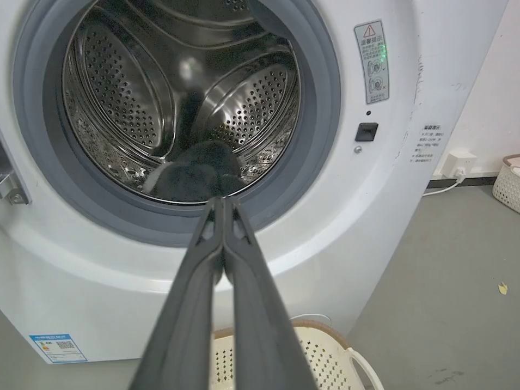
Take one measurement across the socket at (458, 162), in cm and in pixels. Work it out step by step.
Actual size ≈ 10.9 cm
Endpoints: (452, 177), (465, 150)
Size in pixels = sqrt((465 - 452)^2 + (177 - 150)^2) = 30 px
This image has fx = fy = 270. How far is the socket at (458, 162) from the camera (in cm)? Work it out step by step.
Distance from the camera = focal length * actual size / size in pixels = 270 * 10.9 / 30 = 98.1 cm
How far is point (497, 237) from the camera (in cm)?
82.2
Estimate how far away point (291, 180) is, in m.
0.340
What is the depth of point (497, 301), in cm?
63.7
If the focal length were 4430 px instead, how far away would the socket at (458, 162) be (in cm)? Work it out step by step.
Distance from the camera = focal length * actual size / size in pixels = 4430 * 10.9 / 30 = 1609.6 cm
